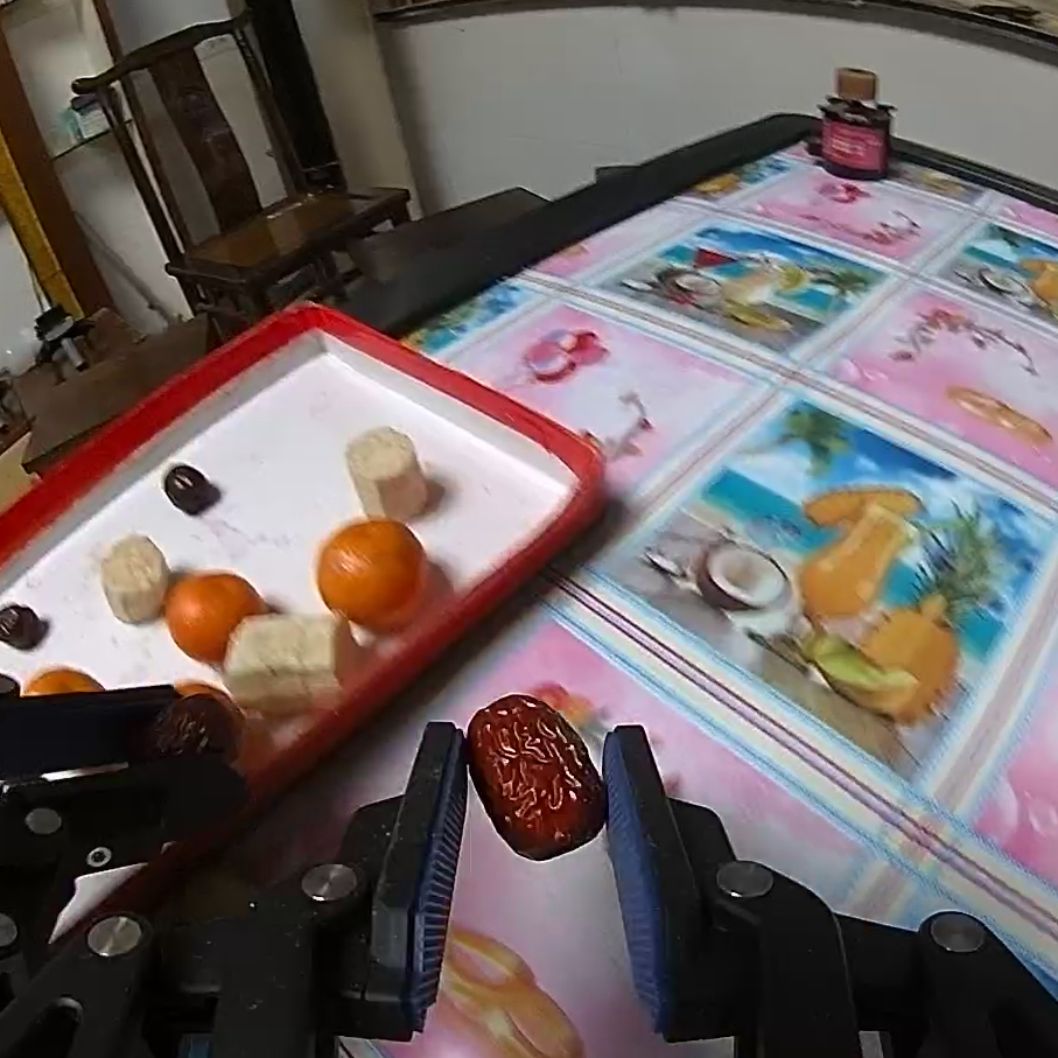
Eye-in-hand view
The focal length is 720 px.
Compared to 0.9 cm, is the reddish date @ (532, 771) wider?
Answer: yes
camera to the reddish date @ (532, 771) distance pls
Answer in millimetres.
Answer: 113 mm
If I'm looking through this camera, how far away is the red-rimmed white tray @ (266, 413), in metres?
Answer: 0.33 m
